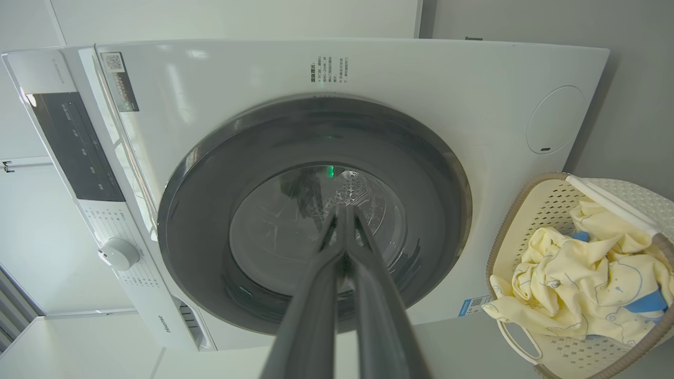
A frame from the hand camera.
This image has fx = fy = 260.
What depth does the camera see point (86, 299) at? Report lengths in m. About 1.021 m
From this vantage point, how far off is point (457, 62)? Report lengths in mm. About 294 mm
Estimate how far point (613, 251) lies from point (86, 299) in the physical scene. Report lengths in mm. About 1593 mm
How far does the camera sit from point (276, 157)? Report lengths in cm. About 30.0 cm
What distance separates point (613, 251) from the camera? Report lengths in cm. About 30.4 cm
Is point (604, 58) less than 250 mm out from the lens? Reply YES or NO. NO
